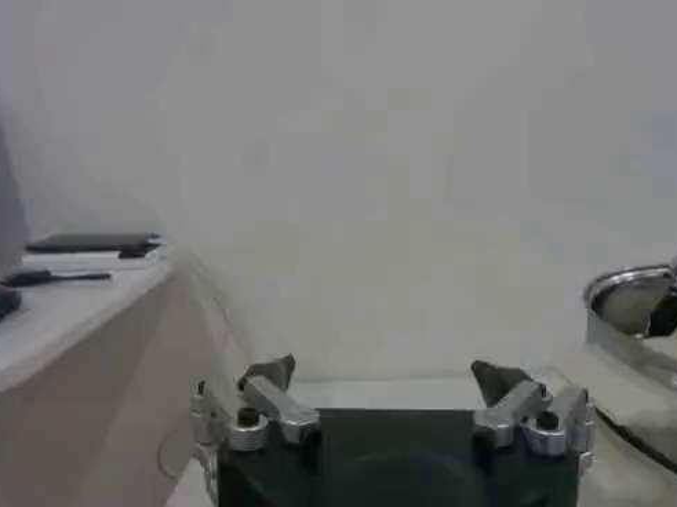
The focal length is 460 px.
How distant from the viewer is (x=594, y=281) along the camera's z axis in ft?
1.334

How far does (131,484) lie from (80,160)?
51.5 centimetres

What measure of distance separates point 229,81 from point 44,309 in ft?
1.153

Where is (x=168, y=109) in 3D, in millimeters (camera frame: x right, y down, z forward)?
(-228, -195, 632)

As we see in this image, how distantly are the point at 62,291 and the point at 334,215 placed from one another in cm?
33.7

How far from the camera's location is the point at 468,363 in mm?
649

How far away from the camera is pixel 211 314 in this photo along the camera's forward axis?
679 millimetres

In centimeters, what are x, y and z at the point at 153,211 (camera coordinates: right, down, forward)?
(-26.0, -5.9, 66.1)

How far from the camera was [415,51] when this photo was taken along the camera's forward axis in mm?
582

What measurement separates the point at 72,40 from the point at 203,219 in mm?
291

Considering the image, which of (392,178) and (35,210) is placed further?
(35,210)

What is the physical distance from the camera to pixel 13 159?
2.202 ft

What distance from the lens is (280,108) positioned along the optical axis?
614mm

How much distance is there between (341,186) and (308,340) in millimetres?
229

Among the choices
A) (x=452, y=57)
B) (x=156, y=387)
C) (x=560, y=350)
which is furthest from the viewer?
(x=156, y=387)

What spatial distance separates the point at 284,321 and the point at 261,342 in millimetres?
49

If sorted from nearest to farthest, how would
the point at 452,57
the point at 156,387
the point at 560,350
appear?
the point at 452,57, the point at 560,350, the point at 156,387

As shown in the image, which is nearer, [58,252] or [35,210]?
[58,252]

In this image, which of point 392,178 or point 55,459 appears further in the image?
point 55,459

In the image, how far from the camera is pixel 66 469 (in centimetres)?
76.1

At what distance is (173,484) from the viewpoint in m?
0.744

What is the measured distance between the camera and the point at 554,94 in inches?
22.56

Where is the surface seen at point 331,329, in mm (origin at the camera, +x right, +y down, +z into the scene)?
(-9, 111, 662)
